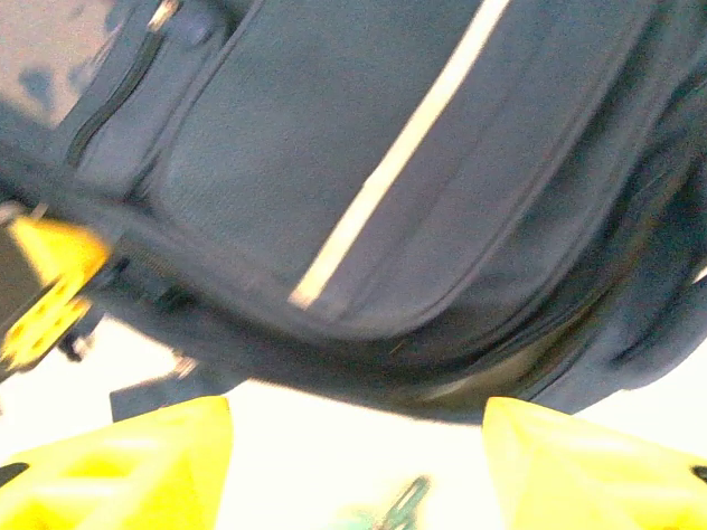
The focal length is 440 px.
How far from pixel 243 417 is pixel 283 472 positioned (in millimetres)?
43

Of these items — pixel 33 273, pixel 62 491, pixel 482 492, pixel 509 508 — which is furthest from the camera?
pixel 482 492

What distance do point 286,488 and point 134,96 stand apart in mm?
246

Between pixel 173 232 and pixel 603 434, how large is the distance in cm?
18.2

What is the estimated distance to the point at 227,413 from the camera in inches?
3.64

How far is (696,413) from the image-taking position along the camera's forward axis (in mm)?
217

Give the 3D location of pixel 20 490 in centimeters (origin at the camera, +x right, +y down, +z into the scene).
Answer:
(-4.5, 3.1, 5.9)

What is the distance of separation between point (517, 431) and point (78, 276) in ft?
0.664

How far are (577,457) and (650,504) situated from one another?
0.013 meters

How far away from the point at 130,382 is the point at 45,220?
13.6 centimetres

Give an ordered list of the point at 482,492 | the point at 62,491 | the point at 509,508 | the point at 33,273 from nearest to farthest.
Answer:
the point at 62,491 < the point at 509,508 < the point at 33,273 < the point at 482,492

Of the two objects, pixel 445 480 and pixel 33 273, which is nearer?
pixel 33 273

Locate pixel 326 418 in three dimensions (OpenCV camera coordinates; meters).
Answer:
(-0.017, 0.095, 0.270)

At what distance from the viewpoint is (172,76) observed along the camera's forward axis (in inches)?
8.99

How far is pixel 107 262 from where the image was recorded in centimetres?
21.7

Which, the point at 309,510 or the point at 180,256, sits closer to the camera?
the point at 180,256

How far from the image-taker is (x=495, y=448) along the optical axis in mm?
89

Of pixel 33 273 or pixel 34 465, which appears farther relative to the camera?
pixel 33 273

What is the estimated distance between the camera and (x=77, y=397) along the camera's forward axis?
0.326m

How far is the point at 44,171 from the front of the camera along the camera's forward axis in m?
0.239

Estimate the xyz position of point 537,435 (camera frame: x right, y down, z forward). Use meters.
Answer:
(0.031, 0.029, 0.073)

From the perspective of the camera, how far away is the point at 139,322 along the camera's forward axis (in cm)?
21.4

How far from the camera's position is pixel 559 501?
6.3 cm
